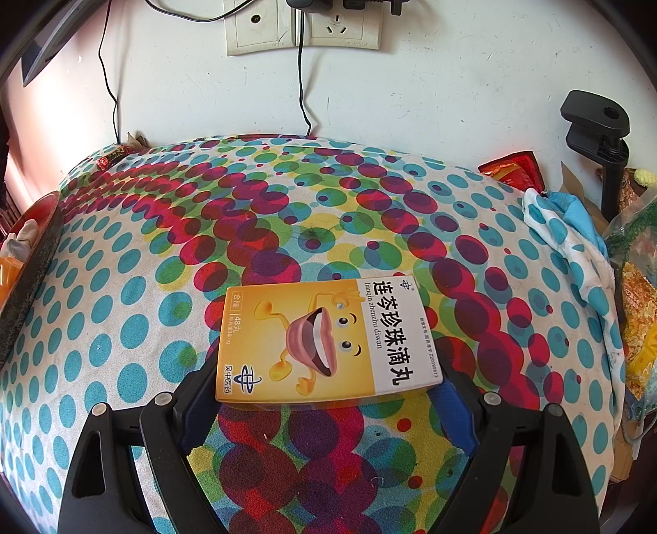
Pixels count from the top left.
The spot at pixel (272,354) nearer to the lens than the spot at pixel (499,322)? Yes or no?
Yes.
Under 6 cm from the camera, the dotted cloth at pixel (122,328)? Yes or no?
No.
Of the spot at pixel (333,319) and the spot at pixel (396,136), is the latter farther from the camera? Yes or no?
Yes.
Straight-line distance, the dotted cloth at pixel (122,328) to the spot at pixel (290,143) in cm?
24.5
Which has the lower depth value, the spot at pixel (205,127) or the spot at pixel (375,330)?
spot at pixel (375,330)
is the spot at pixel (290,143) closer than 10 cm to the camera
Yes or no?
No.
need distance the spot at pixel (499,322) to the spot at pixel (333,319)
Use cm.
10.7
